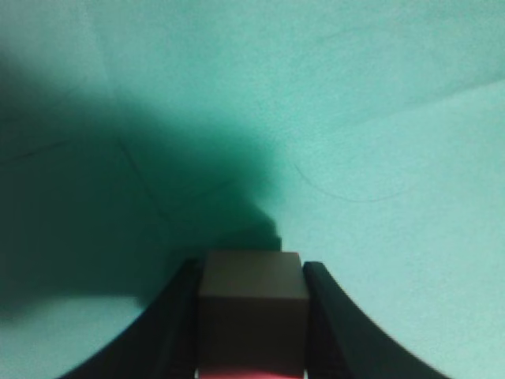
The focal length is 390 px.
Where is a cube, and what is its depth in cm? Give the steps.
Pixel: (253, 292)
Endpoints: (198, 315), (308, 315)
Size in the image = 308 - 198 = 110 px
Real size ≈ 2.8 cm
Depth = focal length · real size / size in the image = 390 · 2.8 / 110 = 9.9 cm
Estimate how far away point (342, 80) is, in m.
0.13
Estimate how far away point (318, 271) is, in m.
0.11
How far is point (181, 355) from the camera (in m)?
0.09
